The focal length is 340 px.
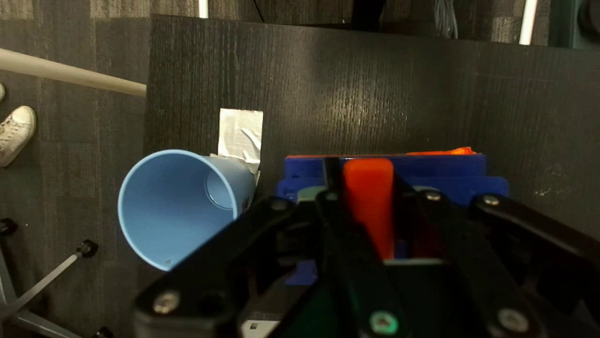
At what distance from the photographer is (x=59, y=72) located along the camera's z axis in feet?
2.31

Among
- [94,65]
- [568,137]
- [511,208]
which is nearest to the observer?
[511,208]

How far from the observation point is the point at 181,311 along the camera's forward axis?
0.08 m

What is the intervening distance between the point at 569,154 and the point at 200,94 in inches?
16.64

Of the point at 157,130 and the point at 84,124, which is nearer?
the point at 157,130

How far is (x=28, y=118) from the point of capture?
1.31m

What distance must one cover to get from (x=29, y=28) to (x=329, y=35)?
142.9 cm

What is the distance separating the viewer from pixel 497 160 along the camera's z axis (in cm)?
38.5

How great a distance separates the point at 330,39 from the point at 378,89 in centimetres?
8.0

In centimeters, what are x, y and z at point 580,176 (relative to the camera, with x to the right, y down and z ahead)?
(30.6, 0.8, 37.7)

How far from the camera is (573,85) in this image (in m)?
0.37

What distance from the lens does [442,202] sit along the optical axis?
0.12 metres

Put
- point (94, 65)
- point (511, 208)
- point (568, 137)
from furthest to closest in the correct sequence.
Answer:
point (94, 65) → point (568, 137) → point (511, 208)

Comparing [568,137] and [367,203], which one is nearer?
[367,203]

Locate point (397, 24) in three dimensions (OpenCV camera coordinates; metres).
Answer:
(0.310, -0.466, 1.106)

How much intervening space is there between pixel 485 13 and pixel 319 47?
0.96 meters

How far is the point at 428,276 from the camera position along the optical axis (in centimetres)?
8.9

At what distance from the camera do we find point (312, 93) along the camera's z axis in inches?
15.81

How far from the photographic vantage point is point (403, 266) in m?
0.09

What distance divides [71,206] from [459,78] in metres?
1.51

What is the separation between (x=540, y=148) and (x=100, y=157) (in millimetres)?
1432

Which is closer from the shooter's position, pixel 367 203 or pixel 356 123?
pixel 367 203

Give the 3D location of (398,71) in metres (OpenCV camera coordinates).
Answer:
(0.110, -0.111, 0.389)
